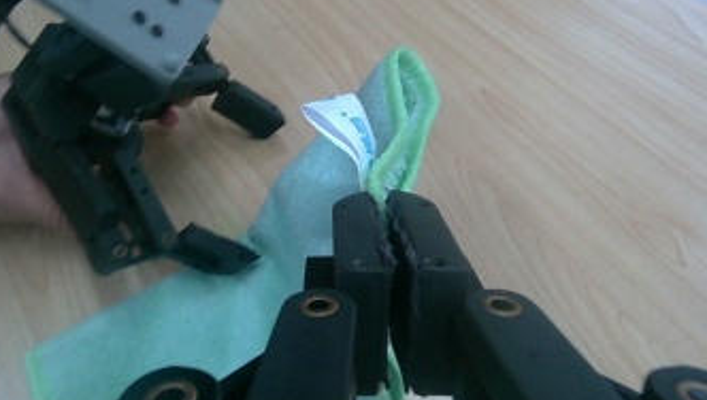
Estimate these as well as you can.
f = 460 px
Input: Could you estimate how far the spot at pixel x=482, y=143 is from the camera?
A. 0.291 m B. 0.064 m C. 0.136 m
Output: A
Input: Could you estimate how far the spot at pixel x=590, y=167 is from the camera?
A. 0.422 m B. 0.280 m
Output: B
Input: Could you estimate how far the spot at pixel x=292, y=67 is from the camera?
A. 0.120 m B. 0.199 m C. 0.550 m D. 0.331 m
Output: D
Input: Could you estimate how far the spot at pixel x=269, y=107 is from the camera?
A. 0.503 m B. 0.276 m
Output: B
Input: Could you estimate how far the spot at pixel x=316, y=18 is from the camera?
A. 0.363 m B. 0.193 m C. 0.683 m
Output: A
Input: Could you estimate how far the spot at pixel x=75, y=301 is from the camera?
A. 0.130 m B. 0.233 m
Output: B
